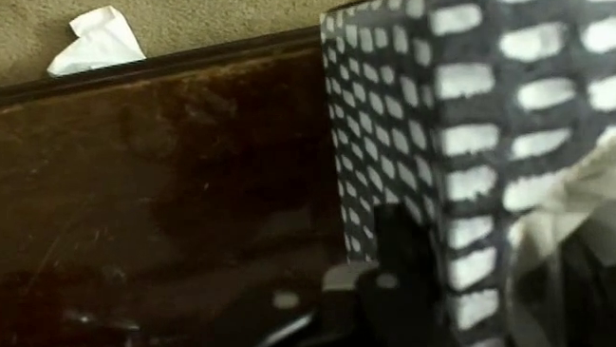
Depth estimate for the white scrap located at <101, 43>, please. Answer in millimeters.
approximately 970 millimeters
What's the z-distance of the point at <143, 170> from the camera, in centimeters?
approximately 23.5 centimeters
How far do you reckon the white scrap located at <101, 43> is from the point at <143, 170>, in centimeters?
approximately 79.0 centimeters
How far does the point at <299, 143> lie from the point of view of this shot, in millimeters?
approximately 240 millimeters
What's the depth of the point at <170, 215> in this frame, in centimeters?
approximately 23.9 centimeters
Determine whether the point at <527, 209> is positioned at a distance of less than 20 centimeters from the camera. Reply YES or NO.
YES
